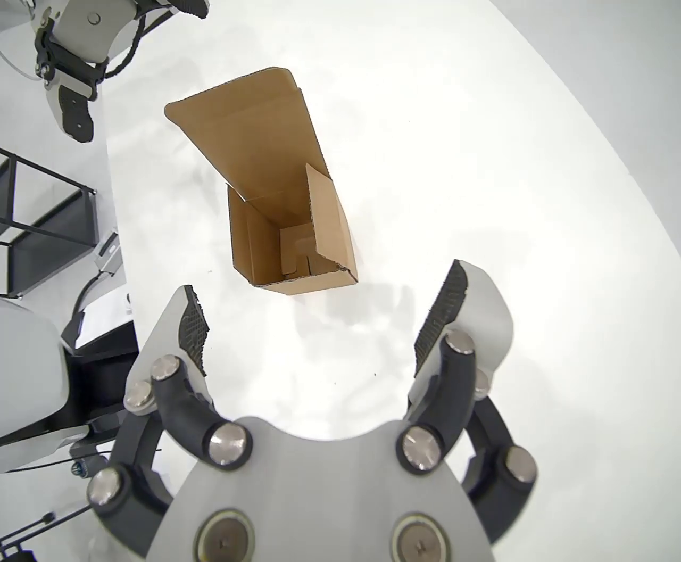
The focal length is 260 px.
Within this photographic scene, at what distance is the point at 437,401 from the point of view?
0.211 ft

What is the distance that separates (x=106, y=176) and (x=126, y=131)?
4.465 ft

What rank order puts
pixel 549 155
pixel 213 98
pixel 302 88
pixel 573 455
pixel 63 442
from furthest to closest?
pixel 63 442
pixel 302 88
pixel 549 155
pixel 573 455
pixel 213 98

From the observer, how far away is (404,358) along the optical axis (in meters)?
0.251

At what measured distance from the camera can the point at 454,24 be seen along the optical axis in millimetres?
290

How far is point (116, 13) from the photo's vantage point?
0.534ft

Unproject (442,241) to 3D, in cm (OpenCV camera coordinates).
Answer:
(11.6, -3.2, 25.9)

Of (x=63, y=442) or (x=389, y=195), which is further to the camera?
(x=63, y=442)

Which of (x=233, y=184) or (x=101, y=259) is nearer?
(x=233, y=184)

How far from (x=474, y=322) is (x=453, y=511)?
1.85 inches

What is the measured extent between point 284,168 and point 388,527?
21.0 centimetres

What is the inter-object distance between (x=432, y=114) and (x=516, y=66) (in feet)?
0.358

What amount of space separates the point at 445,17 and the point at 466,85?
0.359ft

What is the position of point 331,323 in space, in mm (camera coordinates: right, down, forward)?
(1, 55, 276)

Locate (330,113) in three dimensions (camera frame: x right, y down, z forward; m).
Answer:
(0.002, -0.199, 0.315)

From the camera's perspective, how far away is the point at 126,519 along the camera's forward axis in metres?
0.053

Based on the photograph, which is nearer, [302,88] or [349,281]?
[349,281]

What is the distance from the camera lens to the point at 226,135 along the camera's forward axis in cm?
16.7

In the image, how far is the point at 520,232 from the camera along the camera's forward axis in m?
0.240

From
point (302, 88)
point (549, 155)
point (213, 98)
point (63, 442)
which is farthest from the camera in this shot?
point (63, 442)

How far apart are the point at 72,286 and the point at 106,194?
0.527m

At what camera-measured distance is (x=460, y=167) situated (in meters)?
0.265

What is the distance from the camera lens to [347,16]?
1.084 feet
